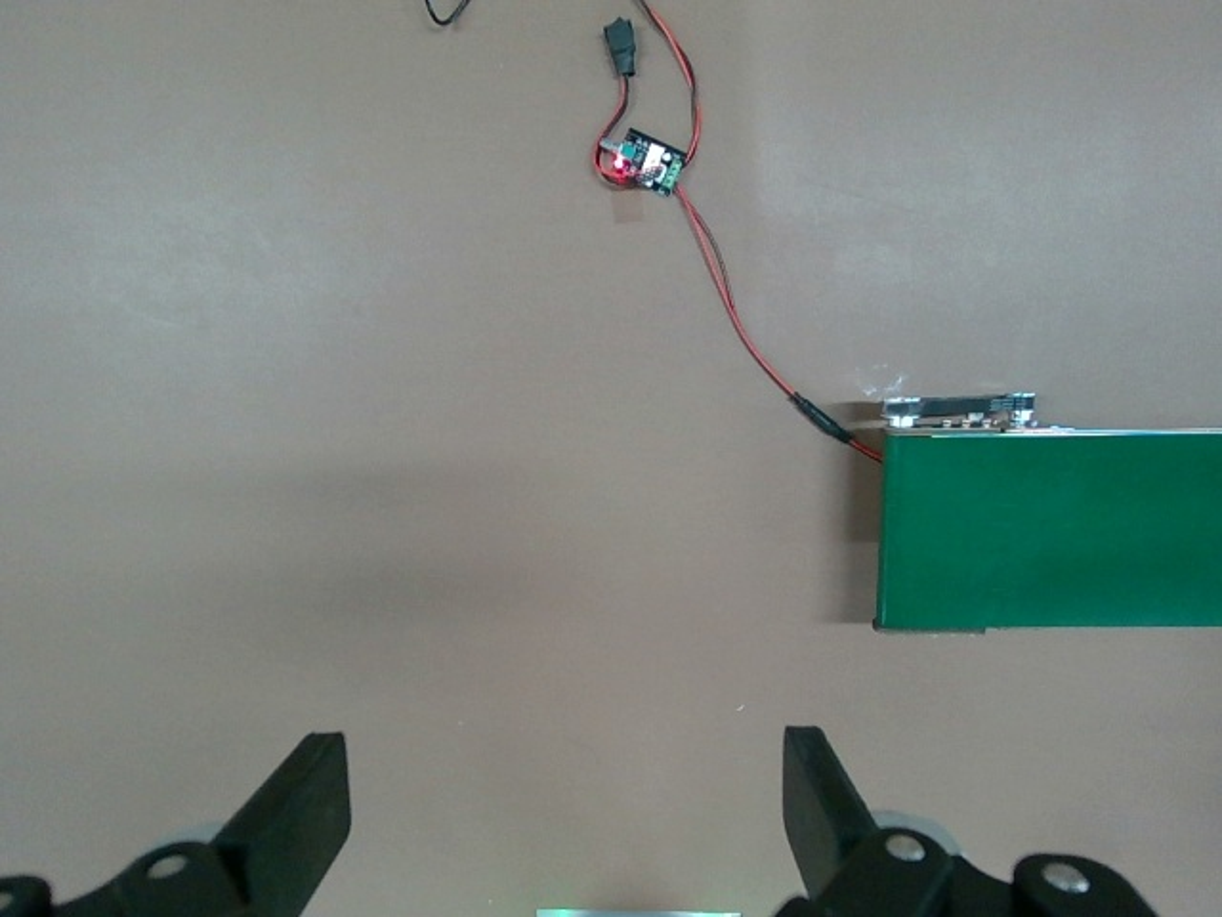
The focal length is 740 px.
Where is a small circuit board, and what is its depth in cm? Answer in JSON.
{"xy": [646, 161], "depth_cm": 56.4}
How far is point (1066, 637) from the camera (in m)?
0.630
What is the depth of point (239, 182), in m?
0.586
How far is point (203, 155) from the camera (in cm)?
58.3
